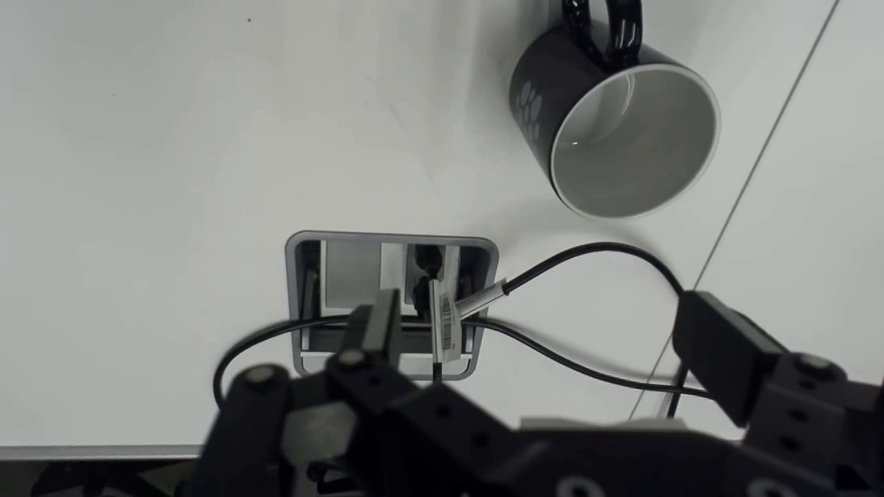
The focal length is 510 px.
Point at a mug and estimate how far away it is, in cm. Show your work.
Position in the image: (615, 109)
Edges: (545, 33), (678, 195)
Size in pixels = sqrt((678 - 545)^2 + (195 - 33)^2) = 210 px
Real size: about 12.0 cm
Depth = focal length * real size / size in pixels = 510 * 12.0 / 210 = 29.1 cm
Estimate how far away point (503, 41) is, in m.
0.302
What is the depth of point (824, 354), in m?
0.460
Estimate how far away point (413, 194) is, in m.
0.352
